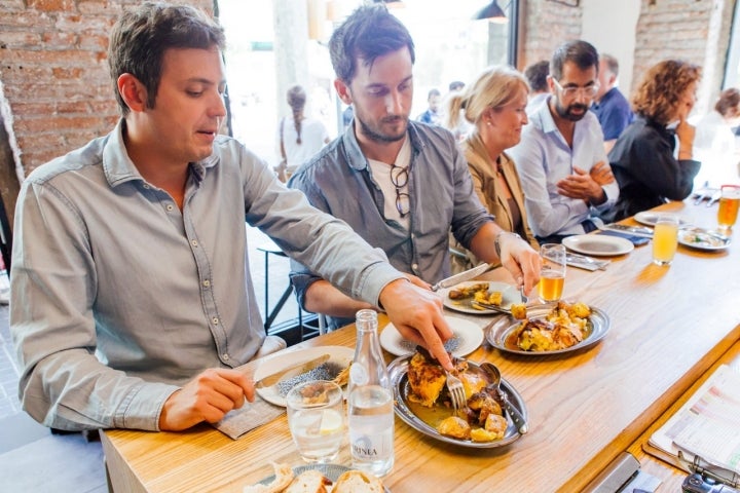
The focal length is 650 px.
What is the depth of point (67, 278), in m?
1.170
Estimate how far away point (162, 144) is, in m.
1.317
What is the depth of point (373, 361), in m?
0.939
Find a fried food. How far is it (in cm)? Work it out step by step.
Pixel: (555, 329)
Edge pixels: (516, 343), (590, 314)
Size in the image = √((590 - 516)² + (343 - 314)²) = 79 px
True size ≈ 15.1 cm
Distance = focal length · true size / size in the image = 650 · 15.1 / 79 = 124.2 cm
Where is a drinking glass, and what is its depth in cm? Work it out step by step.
Pixel: (317, 419)
Edge pixels: (312, 380), (321, 462)
Size in the image = √((321 - 312)² + (462 - 380)²) = 82 px
True size ≈ 11.9 cm
Distance = focal length · true size / size in the image = 650 · 11.9 / 82 = 94.3 cm
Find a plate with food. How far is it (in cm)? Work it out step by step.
Pixel: (438, 407)
Edge pixels: (389, 375), (520, 433)
Size in the image = √((520 - 389)² + (433 - 375)²) = 143 px
True size ≈ 22.8 cm
Distance = focal length · true size / size in the image = 650 · 22.8 / 143 = 103.6 cm
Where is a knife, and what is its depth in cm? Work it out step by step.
Pixel: (291, 372)
Edge pixels: (255, 386), (329, 356)
Size in the image = √((329 - 255)² + (386 - 356)²) = 80 px
True size ≈ 14.2 cm
Distance = focal length · true size / size in the image = 650 · 14.2 / 80 = 115.4 cm
